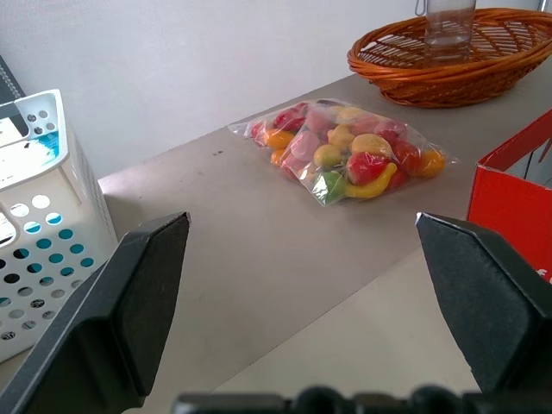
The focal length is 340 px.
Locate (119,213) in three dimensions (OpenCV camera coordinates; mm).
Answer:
(-186, 6, 400)

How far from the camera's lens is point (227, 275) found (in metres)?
0.29

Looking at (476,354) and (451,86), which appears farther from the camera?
(451,86)

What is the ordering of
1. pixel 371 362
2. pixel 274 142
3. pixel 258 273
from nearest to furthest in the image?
pixel 371 362, pixel 258 273, pixel 274 142

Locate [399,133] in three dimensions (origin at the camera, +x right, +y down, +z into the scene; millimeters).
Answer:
(123, -76, 341)

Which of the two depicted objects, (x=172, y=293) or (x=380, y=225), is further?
(x=380, y=225)

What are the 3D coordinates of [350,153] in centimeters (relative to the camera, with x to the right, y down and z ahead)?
(7.1, -5.3, 32.7)

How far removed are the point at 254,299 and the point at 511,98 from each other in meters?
0.42

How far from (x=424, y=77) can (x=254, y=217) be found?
256mm

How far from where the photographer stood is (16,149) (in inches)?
14.89

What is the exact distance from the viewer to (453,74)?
38.3cm

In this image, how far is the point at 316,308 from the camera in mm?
247

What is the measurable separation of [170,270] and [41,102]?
0.40m

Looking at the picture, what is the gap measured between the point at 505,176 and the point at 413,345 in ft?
0.37

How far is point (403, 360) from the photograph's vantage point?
0.670 ft

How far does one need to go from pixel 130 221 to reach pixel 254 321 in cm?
21.2

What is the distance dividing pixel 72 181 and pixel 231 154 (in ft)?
0.85

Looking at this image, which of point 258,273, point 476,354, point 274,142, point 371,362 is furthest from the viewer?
point 274,142

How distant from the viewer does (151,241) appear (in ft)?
0.25

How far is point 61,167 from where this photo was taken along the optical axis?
0.22 metres

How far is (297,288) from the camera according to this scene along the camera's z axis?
265 mm

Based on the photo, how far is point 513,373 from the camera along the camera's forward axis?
6.4 centimetres

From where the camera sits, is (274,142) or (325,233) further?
(274,142)
